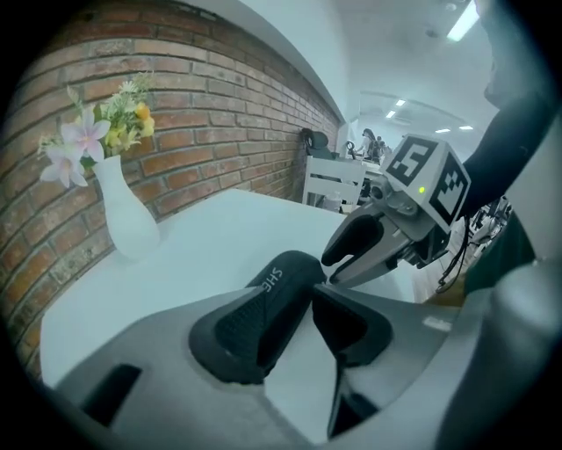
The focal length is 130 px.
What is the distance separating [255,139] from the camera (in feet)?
1.841

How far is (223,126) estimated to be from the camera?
398mm

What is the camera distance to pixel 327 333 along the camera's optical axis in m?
0.074

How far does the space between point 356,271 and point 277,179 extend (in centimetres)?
78.9

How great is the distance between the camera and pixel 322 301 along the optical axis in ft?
0.269

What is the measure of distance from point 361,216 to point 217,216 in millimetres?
337

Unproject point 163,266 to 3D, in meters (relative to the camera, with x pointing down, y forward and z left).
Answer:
(0.081, 0.190, 0.224)

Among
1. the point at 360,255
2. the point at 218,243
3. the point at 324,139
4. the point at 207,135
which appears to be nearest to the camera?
the point at 360,255

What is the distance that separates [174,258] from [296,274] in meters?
0.240

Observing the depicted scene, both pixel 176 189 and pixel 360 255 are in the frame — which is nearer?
pixel 360 255

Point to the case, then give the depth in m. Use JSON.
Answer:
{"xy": [281, 290], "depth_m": 0.115}

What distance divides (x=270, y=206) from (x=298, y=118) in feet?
2.810

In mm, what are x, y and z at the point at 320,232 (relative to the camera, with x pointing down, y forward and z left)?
(20, 295, -81)

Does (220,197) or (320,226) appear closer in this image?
(320,226)

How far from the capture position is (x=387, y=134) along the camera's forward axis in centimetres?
296.1

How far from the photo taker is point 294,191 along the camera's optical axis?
1115mm

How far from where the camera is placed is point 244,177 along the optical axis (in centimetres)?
57.9

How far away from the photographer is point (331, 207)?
22.95 inches
